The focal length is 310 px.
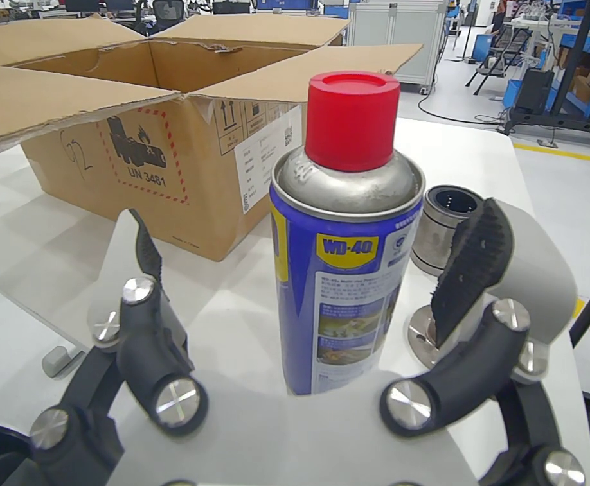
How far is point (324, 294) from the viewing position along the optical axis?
0.425 feet

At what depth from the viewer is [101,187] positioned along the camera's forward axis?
12.68 inches

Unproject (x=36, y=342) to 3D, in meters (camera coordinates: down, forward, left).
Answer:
(0.271, 0.873, 0.702)

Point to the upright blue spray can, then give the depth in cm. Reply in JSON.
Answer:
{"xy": [344, 226], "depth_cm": 10.7}

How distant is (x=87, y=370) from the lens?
82 mm

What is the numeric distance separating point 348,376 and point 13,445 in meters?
0.575

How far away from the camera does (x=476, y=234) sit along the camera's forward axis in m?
0.092

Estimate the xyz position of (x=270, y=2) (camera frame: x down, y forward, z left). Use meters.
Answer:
(-2.875, 3.254, 0.327)

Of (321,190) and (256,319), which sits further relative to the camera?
(256,319)

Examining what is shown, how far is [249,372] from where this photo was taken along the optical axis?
0.760ft

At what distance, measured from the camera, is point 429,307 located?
25.7 centimetres

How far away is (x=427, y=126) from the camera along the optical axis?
1.833 ft

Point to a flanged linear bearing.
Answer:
[450,226]

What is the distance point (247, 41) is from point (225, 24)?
0.103 meters

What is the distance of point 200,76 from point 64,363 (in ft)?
2.538

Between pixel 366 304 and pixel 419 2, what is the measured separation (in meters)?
3.593

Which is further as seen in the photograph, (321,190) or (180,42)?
(180,42)

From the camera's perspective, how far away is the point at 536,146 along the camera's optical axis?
1.991m

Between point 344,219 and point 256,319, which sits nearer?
point 344,219
